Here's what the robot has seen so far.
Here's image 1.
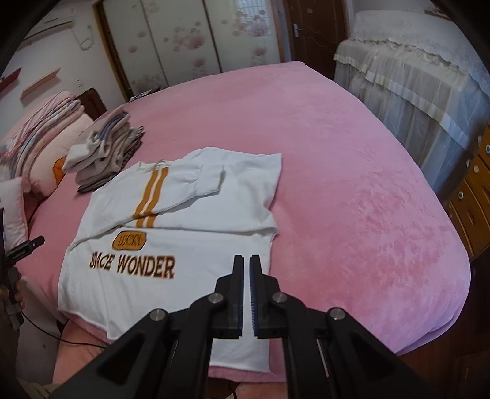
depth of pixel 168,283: 0.238 m
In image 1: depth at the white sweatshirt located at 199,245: 0.265 m
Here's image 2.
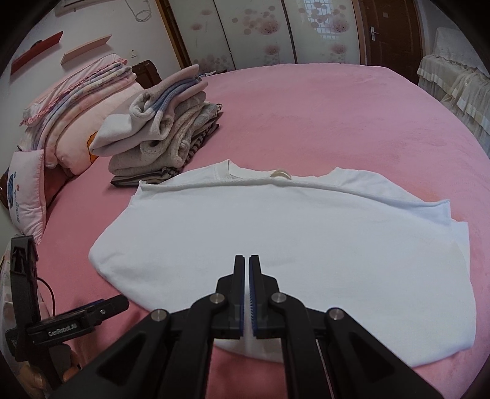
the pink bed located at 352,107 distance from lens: 0.361 m
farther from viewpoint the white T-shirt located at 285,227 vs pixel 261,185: Pixel 261,185
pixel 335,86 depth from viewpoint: 0.495 m
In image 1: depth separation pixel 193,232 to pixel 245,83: 0.529 m
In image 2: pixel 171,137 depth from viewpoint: 0.296 m
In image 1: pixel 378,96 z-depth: 0.799 m
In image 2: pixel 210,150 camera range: 0.361 m
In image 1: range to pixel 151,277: 0.246 m
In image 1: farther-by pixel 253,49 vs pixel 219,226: 1.195 m
